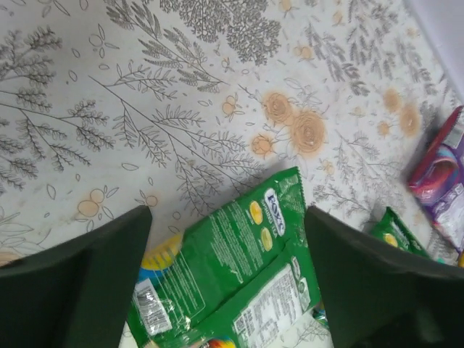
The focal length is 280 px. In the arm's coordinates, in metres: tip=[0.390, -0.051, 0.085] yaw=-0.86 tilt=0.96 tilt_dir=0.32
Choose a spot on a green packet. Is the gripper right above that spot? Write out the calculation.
Green packet: at (390, 230)
Spot straight below the gripper: (180, 200)
Offset right in the picture ≈ 0.226 m
Offset up in the picture ≈ -0.041 m
Picture right, in the arm's axes = (cos(yaw), sin(yaw)) = (cos(-0.86), sin(-0.86)) = (0.652, -0.758)
Picture up, in the arm's axes = (-sin(yaw), cos(yaw)) = (0.758, 0.652)
Move = offset right × picture right + offset up × picture up = 0.226 × (0.652, -0.758) + (-0.041) × (0.758, 0.652) = (0.116, -0.198) m
Goal = tip + move = (0.390, -0.051) + (0.116, -0.198) = (0.506, -0.249) m
Length of the move = √(0.116² + (-0.198)²) = 0.229 m
Lined up (within 0.02 m)? 0.229 ≥ 0.02, so no
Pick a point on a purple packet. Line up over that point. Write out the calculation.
Purple packet: at (436, 183)
Spot straight below the gripper: (180, 200)
Offset right in the picture ≈ 0.313 m
Offset up in the picture ≈ 0.010 m
Picture right, in the arm's axes = (cos(yaw), sin(yaw)) = (cos(-0.86), sin(-0.86)) = (0.652, -0.758)
Picture up, in the arm's axes = (-sin(yaw), cos(yaw)) = (0.758, 0.652)
Move = offset right × picture right + offset up × picture up = 0.313 × (0.652, -0.758) + 0.010 × (0.758, 0.652) = (0.212, -0.231) m
Goal = tip + move = (0.390, -0.051) + (0.212, -0.231) = (0.602, -0.282) m
Length of the move = √(0.212² + (-0.231)²) = 0.314 m
Lined up to begin with (within 0.02 m)? 0.314 ≥ 0.02, so no
